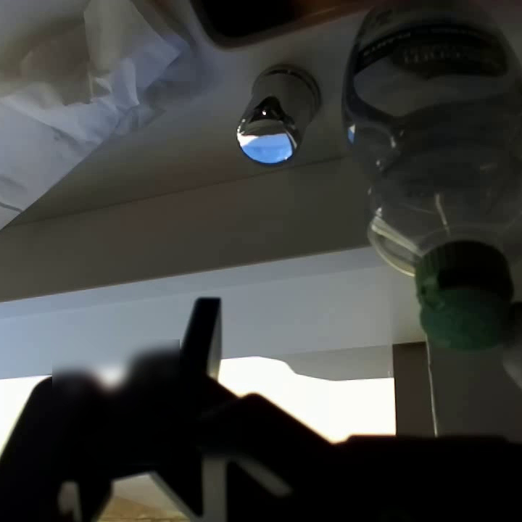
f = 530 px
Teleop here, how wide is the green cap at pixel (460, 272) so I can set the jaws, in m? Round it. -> About 0.03 metres.
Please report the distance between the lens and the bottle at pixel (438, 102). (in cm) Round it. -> About 22 centimetres.
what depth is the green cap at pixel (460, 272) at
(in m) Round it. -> About 0.16 metres.
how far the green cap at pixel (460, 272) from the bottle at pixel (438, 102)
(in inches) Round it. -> About 3 inches.
